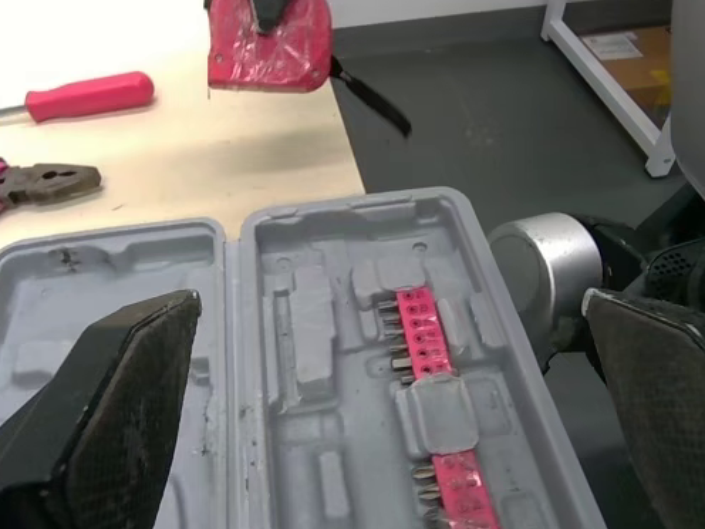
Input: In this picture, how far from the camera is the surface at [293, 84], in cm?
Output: about 26 cm
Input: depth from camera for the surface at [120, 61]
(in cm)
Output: about 44 cm
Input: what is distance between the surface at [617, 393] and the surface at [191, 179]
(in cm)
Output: about 30 cm
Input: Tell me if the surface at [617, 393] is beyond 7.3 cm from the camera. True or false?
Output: true
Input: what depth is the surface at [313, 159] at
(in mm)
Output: about 352 mm
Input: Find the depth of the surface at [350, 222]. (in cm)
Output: about 30 cm
